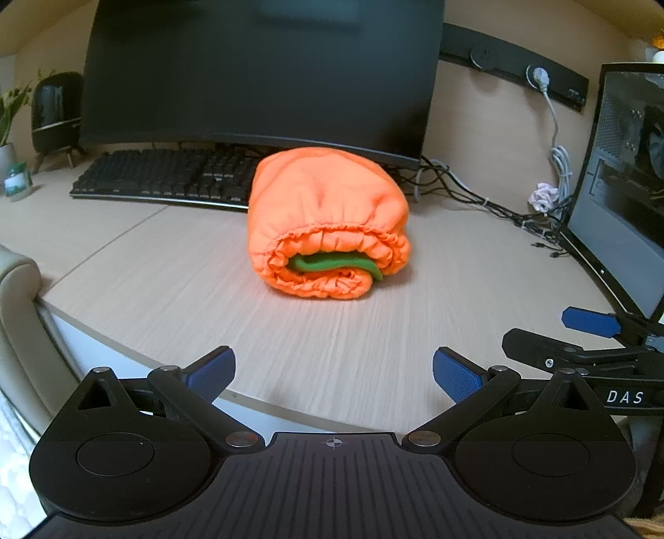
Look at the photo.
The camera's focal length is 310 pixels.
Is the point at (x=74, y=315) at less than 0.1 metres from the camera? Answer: no
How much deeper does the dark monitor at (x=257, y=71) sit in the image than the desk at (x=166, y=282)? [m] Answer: 0.111 metres
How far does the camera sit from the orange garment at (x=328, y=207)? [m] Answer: 0.266 metres
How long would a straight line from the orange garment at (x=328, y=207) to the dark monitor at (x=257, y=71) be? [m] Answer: 0.312 metres
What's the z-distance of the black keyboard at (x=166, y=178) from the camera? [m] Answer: 0.436 metres
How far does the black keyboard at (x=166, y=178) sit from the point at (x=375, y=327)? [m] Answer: 0.407 metres
